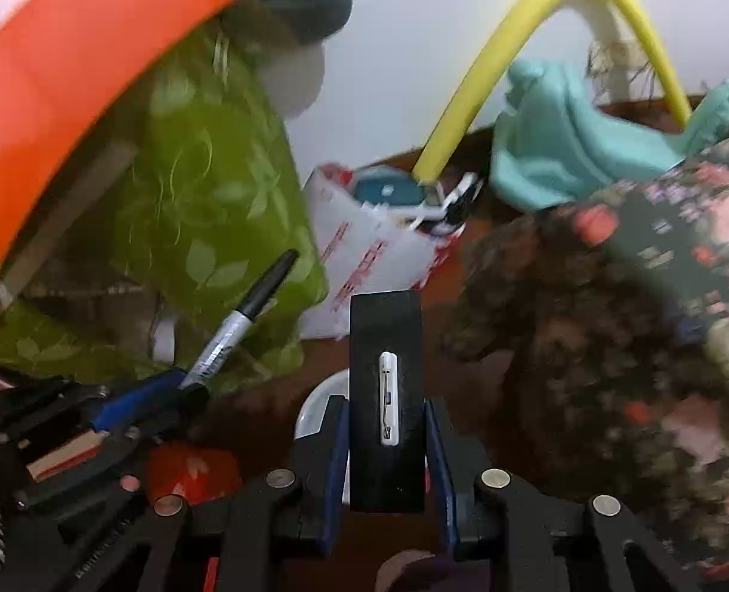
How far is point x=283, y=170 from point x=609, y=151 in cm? 58.2 centimeters
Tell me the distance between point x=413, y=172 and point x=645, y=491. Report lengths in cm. 79.9 centimeters
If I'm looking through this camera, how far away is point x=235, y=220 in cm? 27.7 centimeters
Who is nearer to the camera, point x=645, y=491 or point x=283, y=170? point x=645, y=491
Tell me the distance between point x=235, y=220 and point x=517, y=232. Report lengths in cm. 21.6 centimeters
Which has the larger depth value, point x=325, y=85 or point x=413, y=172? point x=413, y=172
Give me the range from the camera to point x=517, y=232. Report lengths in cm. 25.4 centimeters
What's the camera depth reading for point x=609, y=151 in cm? 53.9 centimeters
